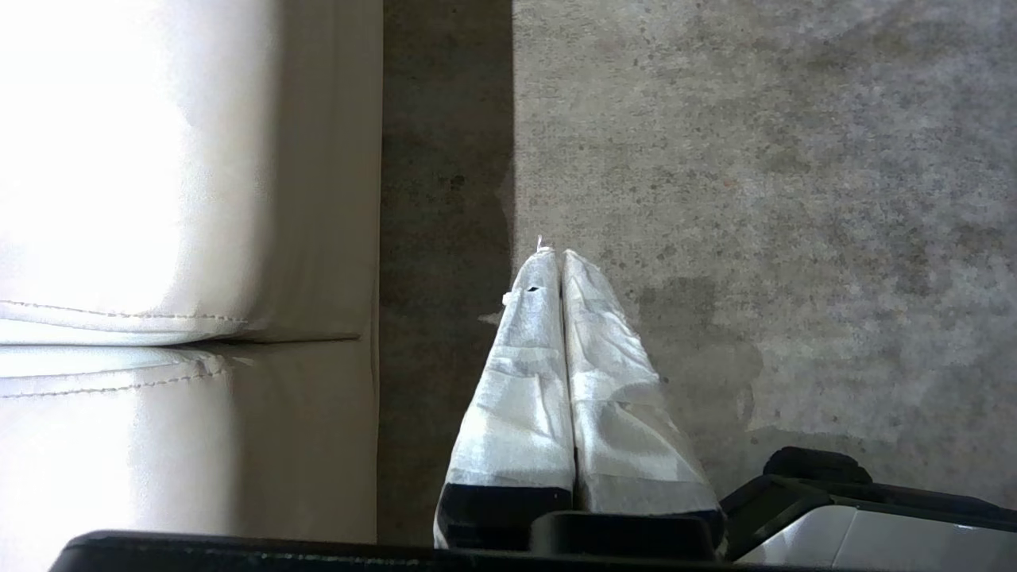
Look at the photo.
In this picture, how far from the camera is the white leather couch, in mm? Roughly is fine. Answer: 200 millimetres
